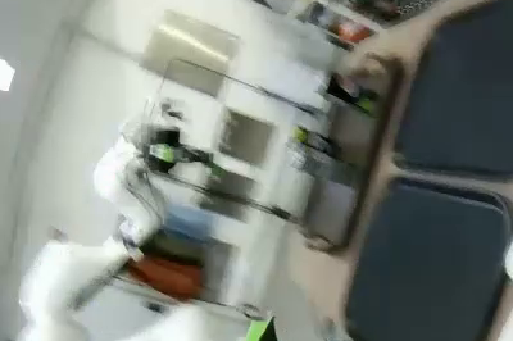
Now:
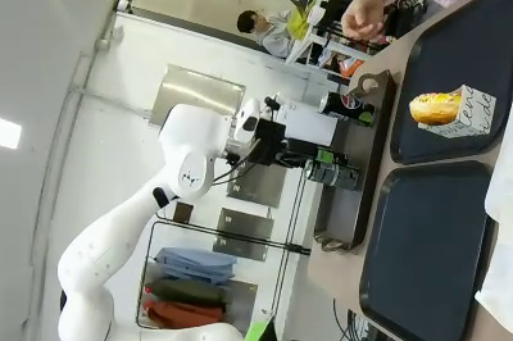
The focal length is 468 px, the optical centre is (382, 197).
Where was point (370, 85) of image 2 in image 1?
[374, 68]
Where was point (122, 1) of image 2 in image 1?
out of view
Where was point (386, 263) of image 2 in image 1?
[375, 280]
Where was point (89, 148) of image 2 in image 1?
[76, 89]
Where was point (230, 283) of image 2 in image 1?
[209, 241]
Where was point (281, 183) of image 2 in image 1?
[266, 144]
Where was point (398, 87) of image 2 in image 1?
[406, 79]
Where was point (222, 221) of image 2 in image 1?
[206, 177]
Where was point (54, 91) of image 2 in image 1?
[45, 30]
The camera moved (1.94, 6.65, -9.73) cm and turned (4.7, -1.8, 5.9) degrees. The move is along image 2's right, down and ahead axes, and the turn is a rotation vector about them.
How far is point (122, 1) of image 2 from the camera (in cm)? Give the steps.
In image 1: out of view, so can't triangulate
Estimated depth ≈ 368.4 cm
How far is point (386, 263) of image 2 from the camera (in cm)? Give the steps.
In image 1: (375, 280)
Lens distortion: small
Without the rotation = (375, 280) rotated by (-4.7, 1.8, -5.9) degrees = (400, 320)
Shift in y = 320 - 263 = 57 px
Pixels from centre = 320 - 197 = 123 px
Depth = (focal length × move down - pixels from centre × move ahead) / shift = (468 × 6.65 - 123 × (-9.73)) / 57 = (3112.2 - (-1196.79)) / 57 = 4308.99 / 57 = 75.6 cm
